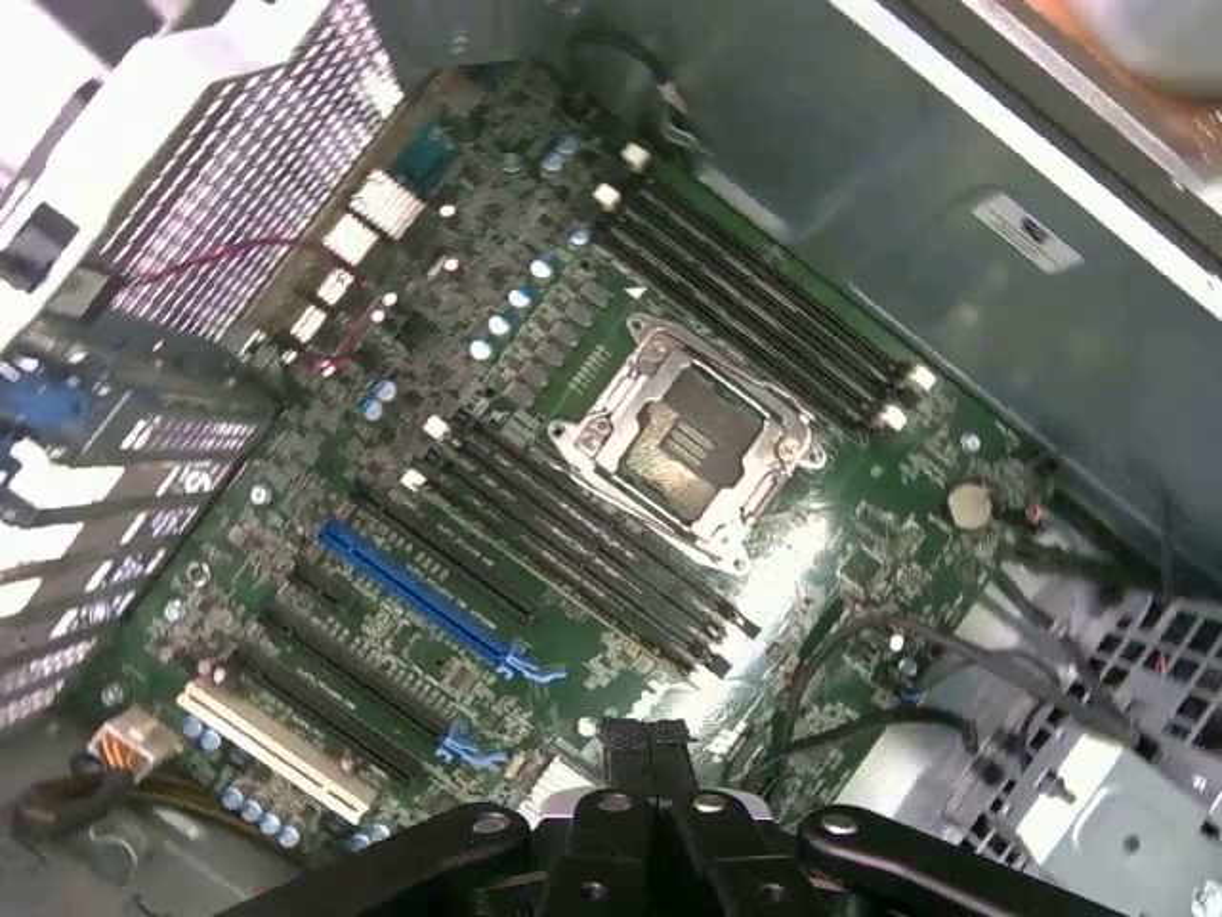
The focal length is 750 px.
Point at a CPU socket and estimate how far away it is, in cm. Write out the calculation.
Pixel: (690, 440)
Edges: (607, 387), (774, 498)
Apparent size = √((774 - 607)² + (498 - 387)²) = 201 px
Physical size ≈ 8.4 cm
Distance = focal length · physical size / apparent size = 750 · 8.4 / 201 = 31.3 cm
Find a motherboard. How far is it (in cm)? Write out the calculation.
Pixel: (566, 486)
Edges: (322, 853), (771, 242)
Apparent size = √((771 - 322)² + (853 - 242)²) = 758 px
Physical size ≈ 31.6 cm
Distance = focal length · physical size / apparent size = 750 · 31.6 / 758 = 31.3 cm
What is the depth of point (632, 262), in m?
0.316
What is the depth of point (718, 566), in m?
0.319
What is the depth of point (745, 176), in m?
0.299
